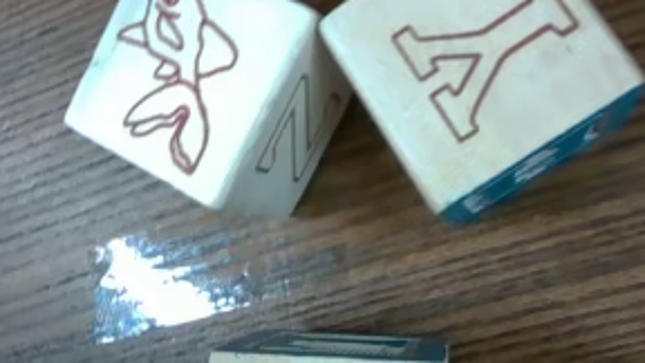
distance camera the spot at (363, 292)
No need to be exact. About 122 mm.
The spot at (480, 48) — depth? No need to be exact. That's 90 mm.
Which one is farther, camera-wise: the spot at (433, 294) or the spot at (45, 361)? The spot at (45, 361) is more distant.
